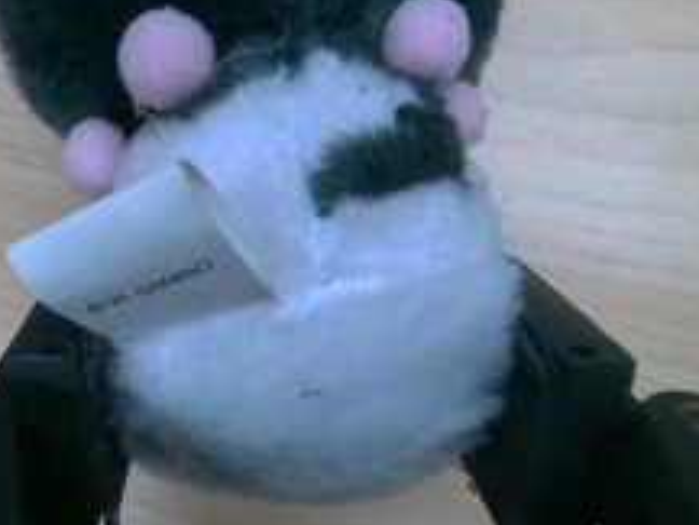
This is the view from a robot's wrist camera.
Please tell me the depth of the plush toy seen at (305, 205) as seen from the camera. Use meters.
About 0.064 m.

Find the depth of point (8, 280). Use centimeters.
About 14.4 cm.

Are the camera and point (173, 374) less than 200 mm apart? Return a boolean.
True

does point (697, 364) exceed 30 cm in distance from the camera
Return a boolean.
False

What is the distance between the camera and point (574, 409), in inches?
About 3.0 in.

